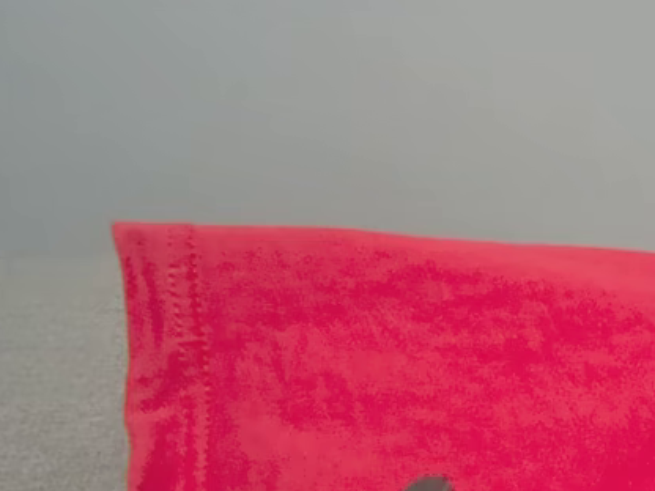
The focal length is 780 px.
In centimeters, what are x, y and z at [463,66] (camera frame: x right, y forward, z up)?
(10.3, 63.9, 13.7)

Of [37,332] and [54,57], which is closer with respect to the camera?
[37,332]

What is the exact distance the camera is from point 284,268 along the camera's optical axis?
19.2 centimetres

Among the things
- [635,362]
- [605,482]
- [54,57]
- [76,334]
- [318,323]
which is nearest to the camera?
[605,482]

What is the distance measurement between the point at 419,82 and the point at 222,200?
182mm

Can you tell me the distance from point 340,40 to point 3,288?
0.351 metres

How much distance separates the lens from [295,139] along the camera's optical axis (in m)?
0.671

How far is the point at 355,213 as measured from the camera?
2.271 feet

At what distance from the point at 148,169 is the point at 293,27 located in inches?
6.15

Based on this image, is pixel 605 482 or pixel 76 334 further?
pixel 76 334

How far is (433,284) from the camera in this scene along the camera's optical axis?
18.6 centimetres

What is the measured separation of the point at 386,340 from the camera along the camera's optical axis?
17.7cm

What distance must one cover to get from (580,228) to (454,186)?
11.7 cm

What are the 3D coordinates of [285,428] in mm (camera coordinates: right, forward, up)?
(-9, 161, -36)

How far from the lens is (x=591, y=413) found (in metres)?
0.149

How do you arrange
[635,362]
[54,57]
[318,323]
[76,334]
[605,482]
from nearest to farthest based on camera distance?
[605,482]
[635,362]
[318,323]
[76,334]
[54,57]

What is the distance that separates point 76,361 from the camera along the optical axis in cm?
29.8

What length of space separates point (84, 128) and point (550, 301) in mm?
554

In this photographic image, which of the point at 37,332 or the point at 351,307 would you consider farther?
the point at 37,332

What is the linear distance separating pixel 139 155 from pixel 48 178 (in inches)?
2.72

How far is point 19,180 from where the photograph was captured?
69.7cm

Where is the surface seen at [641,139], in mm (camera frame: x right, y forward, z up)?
(256, 650, 97)

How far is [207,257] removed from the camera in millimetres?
193
